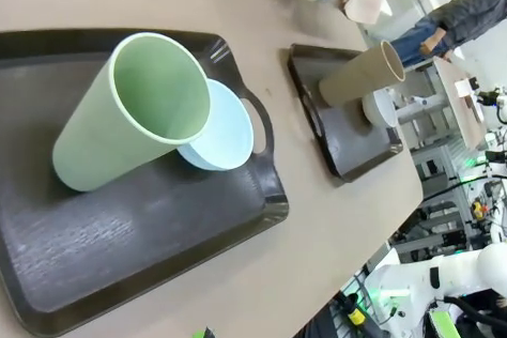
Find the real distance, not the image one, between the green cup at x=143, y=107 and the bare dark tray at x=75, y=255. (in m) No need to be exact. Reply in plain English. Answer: Roughly 0.15 m in a straight line.
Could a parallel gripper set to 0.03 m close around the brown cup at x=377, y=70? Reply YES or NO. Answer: NO.
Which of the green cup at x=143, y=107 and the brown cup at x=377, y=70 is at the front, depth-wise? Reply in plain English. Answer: The green cup sits closer.
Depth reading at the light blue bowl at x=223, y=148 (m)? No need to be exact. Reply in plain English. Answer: The depth is 0.43 m.
